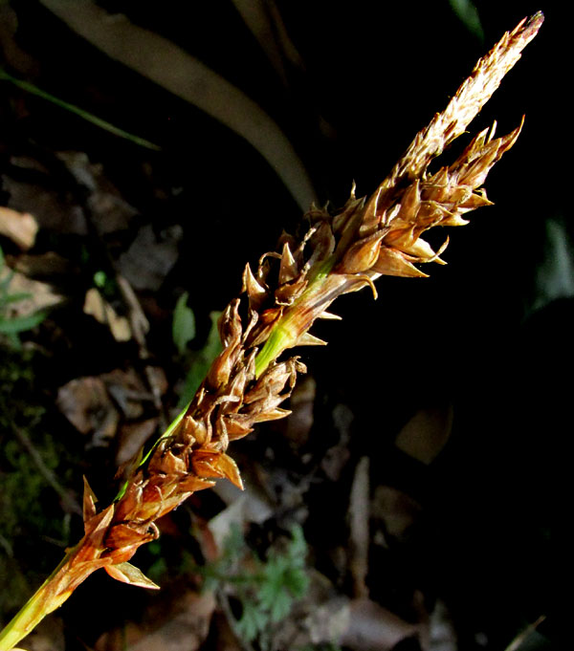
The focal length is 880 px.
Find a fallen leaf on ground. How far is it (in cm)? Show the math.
Pixel: (165, 623)
Edge pixels: (95, 650), (214, 604)
Span in the image = sqrt((214 - 95)^2 + (650 - 604)^2) = 128 px
Physical span ≈ 2.2 cm
Distance = focal length * physical span / span in the image = 880 * 2.2 / 128 = 15.1 cm
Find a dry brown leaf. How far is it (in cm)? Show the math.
Pixel: (99, 193)
Edge pixels: (70, 151), (123, 229)
Span in the image = sqrt((123 - 70)^2 + (229 - 151)^2) = 94 px
Physical span ≈ 1.9 cm
Distance = focal length * physical span / span in the image = 880 * 1.9 / 94 = 17.8 cm
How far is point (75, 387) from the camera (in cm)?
16.0
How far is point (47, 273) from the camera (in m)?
0.169
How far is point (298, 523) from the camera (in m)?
0.172
